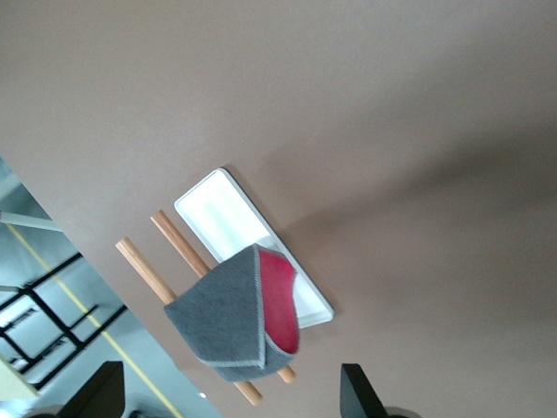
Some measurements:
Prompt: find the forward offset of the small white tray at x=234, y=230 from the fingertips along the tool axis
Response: Approximately 31.3 cm

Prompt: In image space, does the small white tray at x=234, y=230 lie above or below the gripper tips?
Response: Above

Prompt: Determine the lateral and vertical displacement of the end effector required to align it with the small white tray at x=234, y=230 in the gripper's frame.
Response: Left by 1.9 cm, up by 3.6 cm

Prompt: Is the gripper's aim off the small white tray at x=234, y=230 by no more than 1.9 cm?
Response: Nope

